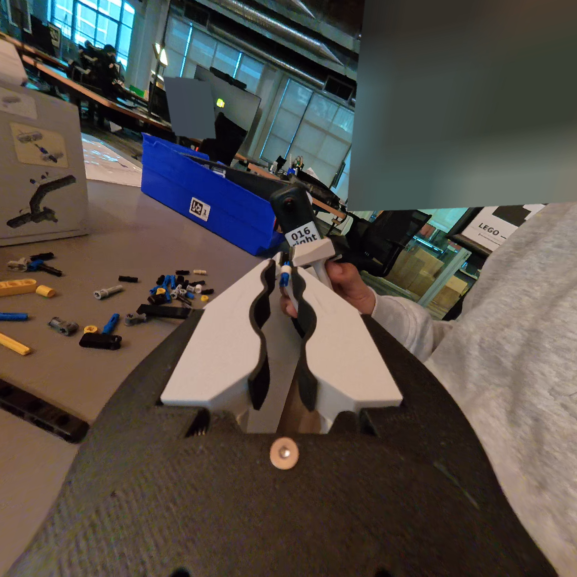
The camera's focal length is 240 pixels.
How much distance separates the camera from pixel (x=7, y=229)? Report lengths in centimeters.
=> The camera is 21 cm from pixel (x=7, y=229).
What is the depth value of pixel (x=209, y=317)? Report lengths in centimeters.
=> Approximately 9 cm.
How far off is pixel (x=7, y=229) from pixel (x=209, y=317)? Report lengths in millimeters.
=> Best guess: 249 mm.
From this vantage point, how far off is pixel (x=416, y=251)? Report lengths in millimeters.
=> The depth is 4254 mm.
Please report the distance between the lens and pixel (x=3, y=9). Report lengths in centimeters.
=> Roughly 255 cm from the viewpoint.
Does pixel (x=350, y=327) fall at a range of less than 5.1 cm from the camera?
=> no
